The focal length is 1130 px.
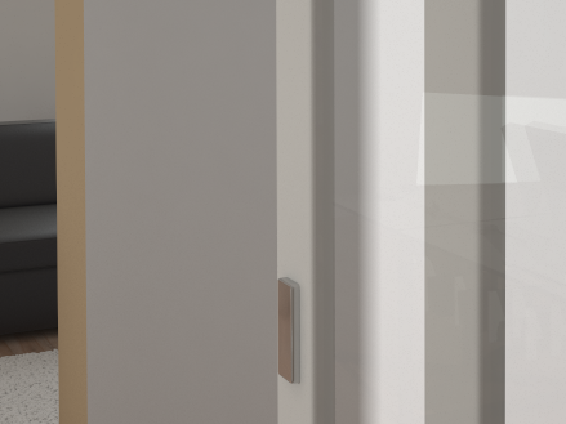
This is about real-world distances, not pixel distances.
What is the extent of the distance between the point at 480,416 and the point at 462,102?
1.24 feet

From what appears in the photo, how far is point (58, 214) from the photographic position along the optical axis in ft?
9.02

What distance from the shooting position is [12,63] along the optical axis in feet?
20.8

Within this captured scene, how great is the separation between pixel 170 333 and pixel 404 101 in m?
1.29

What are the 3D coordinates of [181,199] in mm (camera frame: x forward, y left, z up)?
(2625, 233, 30)

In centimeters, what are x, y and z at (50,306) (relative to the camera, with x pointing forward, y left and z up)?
(504, 101, -40)

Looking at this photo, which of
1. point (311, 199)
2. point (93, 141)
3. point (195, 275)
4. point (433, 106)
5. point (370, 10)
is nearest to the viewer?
point (433, 106)

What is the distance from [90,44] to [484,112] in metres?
1.30

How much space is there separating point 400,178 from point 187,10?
1126mm

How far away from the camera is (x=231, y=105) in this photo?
2.63 meters

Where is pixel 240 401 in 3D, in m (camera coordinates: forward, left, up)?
(2.79, 0.10, -0.44)

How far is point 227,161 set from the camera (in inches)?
105

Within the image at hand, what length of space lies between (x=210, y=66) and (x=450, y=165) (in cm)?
123

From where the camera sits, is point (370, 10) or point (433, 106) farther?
point (370, 10)

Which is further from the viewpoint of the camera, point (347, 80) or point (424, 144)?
point (347, 80)

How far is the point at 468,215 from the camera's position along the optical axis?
1423mm

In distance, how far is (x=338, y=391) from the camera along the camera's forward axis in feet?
5.86

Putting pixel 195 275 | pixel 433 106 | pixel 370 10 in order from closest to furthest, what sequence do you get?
pixel 433 106 → pixel 370 10 → pixel 195 275

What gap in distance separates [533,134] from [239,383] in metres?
1.61

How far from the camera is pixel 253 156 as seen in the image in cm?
268

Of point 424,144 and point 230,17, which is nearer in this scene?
point 424,144

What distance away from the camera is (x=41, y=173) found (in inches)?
217

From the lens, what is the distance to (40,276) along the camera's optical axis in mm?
4993
